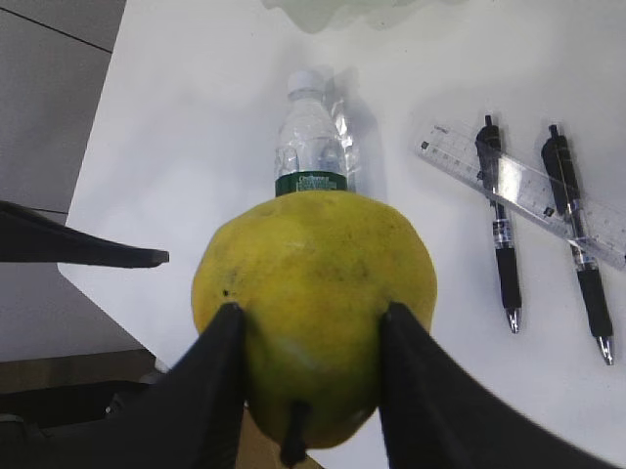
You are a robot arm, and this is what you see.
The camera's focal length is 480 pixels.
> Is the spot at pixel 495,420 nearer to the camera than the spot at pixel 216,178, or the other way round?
the spot at pixel 495,420
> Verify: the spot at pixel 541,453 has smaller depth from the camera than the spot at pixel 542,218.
yes
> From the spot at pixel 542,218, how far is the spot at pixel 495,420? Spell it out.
twenty-seven centimetres
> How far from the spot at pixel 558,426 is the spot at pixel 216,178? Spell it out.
thirty-nine centimetres
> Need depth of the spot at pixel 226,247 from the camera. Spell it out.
fourteen centimetres
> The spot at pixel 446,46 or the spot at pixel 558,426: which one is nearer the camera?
the spot at pixel 558,426
